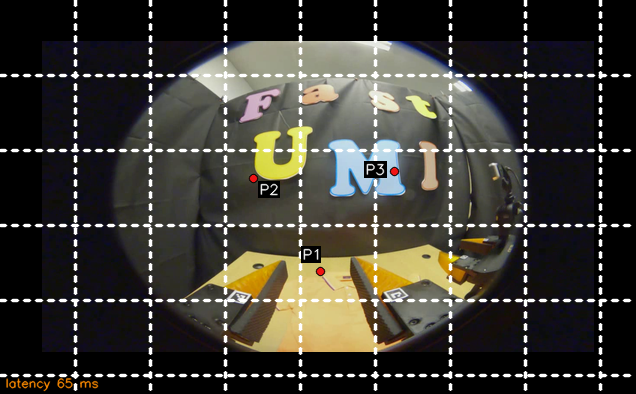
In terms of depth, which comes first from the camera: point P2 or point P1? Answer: The closer one is point P1.
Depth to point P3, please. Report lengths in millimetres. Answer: Roughly 639 mm.
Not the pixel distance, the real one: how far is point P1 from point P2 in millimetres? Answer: Estimated: 664 mm.
